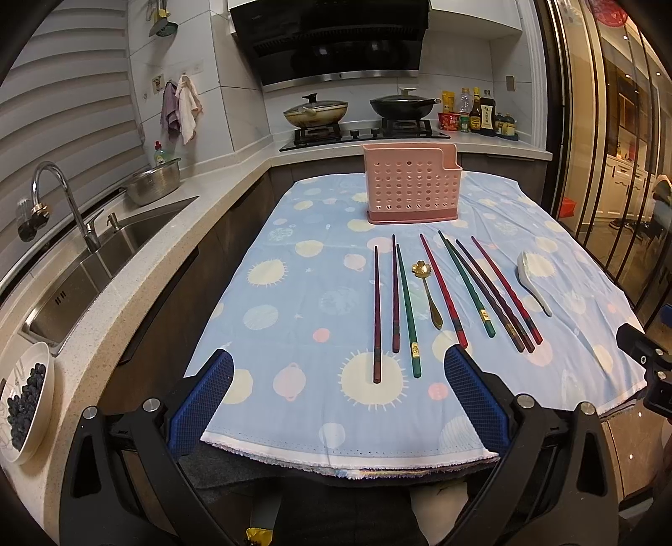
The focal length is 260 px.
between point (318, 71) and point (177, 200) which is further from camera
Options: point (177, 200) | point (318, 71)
point (318, 71)
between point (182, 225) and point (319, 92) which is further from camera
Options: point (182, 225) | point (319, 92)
point (319, 92)
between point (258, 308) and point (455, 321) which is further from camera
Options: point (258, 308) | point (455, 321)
point (258, 308)
